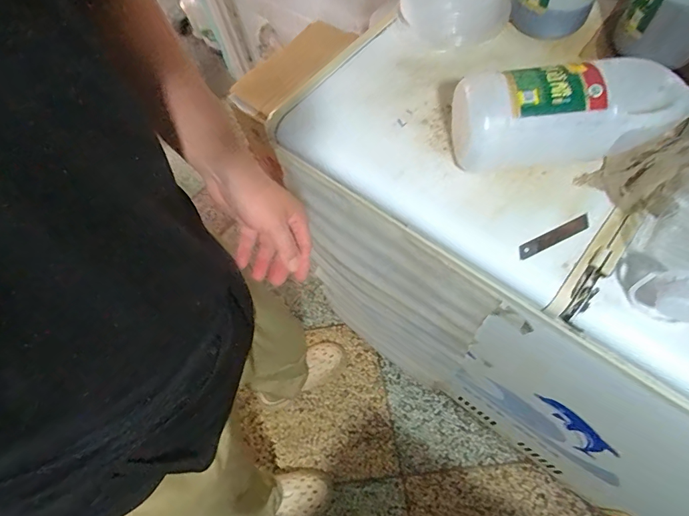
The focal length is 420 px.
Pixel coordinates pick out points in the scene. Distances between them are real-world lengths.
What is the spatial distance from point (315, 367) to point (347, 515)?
15.56 inches

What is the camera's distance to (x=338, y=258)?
82.7cm

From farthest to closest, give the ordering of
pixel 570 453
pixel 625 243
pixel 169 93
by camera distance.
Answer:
pixel 570 453
pixel 625 243
pixel 169 93

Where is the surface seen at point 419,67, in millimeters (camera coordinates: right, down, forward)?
(123, -313, 687)

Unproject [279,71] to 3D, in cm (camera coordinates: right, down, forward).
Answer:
(-27.3, -78.6, 177.7)

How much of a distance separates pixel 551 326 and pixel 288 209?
0.332m

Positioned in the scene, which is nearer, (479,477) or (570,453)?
(570,453)

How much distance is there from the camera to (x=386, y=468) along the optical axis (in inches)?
45.20

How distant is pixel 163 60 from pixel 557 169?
44.0 centimetres

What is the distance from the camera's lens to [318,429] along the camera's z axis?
1.232 meters

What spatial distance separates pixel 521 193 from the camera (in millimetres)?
502

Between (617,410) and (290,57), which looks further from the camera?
(290,57)

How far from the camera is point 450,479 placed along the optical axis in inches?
43.98

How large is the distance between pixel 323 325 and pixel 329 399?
0.244 meters

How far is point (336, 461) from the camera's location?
1.176 metres

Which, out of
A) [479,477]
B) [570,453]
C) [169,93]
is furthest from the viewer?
[479,477]

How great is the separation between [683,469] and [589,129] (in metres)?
0.494

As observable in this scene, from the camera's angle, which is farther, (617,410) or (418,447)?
(418,447)

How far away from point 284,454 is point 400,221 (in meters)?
0.915

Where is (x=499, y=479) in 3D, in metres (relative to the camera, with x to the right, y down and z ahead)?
(0.404, 0.580, 1.091)

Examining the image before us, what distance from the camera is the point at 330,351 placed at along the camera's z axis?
50.69 inches

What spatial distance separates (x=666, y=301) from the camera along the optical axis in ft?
1.247

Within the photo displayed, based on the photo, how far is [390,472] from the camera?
3.750ft
